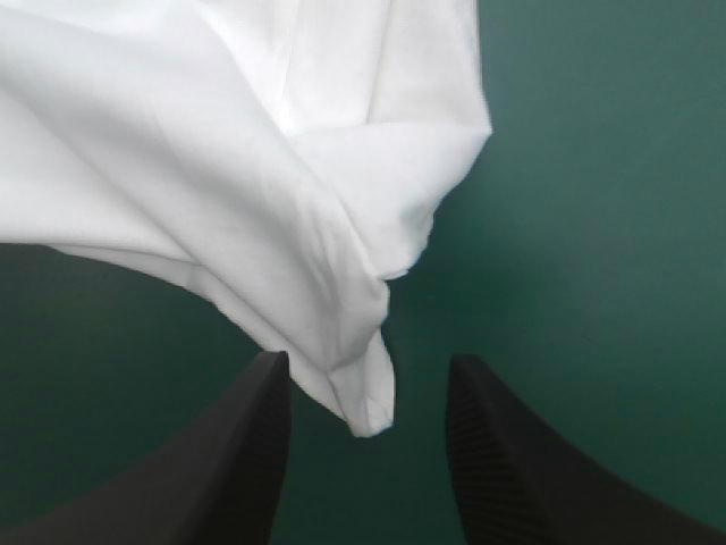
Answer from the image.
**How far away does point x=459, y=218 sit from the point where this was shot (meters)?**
0.204 meters

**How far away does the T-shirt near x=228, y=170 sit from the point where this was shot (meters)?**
0.166 meters

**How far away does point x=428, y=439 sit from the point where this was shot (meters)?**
0.214 meters

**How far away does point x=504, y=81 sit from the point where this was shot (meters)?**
0.198 meters

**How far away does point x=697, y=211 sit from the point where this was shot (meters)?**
0.192 meters

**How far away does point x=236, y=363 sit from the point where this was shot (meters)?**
0.222 meters

